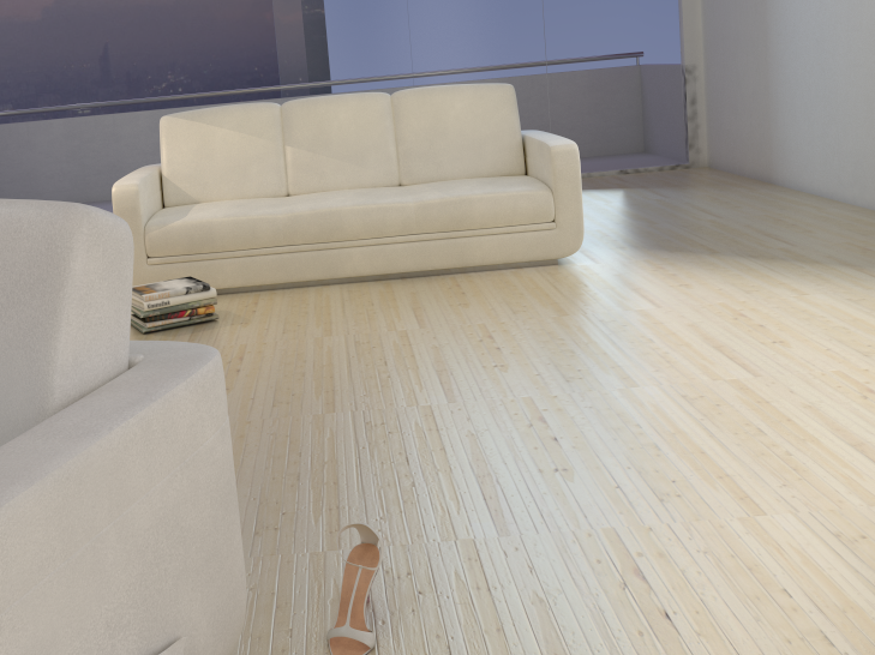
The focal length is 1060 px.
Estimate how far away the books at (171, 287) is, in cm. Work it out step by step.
Edges: (133, 295), (207, 283)
True size ~ 31.7 cm
Size in the image = sqrt((207 - 133)**2 + (295 - 283)**2) = 75 px
Distance = focal length * true size / size in the image = 1060 * 31.7 / 75 = 448.0 cm
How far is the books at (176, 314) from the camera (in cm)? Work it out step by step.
Edges: (135, 321), (215, 311)
True size ~ 34.2 cm
Size in the image = sqrt((215 - 135)**2 + (321 - 311)**2) = 81 px
Distance = focal length * true size / size in the image = 1060 * 34.2 / 81 = 447.6 cm
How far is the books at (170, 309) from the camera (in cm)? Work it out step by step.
Edges: (132, 313), (216, 304)
True size ~ 35.6 cm
Size in the image = sqrt((216 - 132)**2 + (313 - 304)**2) = 84 px
Distance = focal length * true size / size in the image = 1060 * 35.6 / 84 = 449.2 cm
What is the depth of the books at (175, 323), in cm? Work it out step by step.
Edges: (131, 324), (217, 319)
True size ~ 36.4 cm
Size in the image = sqrt((217 - 131)**2 + (324 - 319)**2) = 86 px
Distance = focal length * true size / size in the image = 1060 * 36.4 / 86 = 448.7 cm
